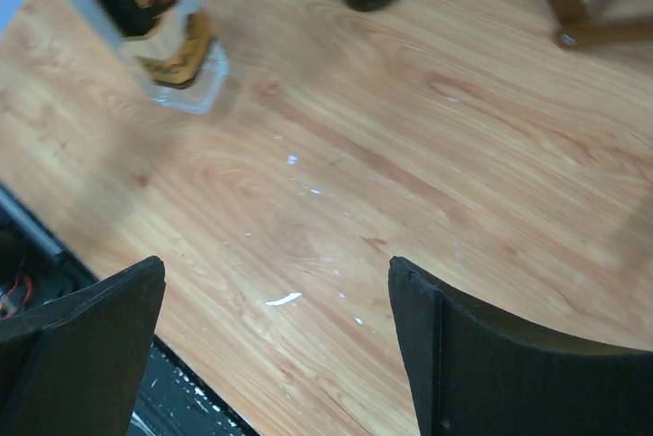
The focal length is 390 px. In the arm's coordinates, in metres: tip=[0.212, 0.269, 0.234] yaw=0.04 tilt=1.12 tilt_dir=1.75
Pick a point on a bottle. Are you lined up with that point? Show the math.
Bottle: at (157, 32)
Where the gripper would land if lowered straight down: (349, 292)
Error right in the image ≈ -0.110 m
Error up in the image ≈ 0.176 m
Image right, in the arm's axes = (cos(yaw), sin(yaw)) = (cos(0.04), sin(0.04)) = (0.999, 0.040)
Image up, in the arm's axes = (-sin(yaw), cos(yaw)) = (-0.040, 0.999)
Move = error right × image right + error up × image up = -0.110 × (0.999, 0.040) + 0.176 × (-0.040, 0.999) = (-0.117, 0.171) m
Target = tip + move = (0.212, 0.269) + (-0.117, 0.171) = (0.095, 0.440) m
Length of the move = √((-0.117)² + 0.171²) = 0.207 m
Lined up (within 0.02 m)? 0.207 ≥ 0.02, so no
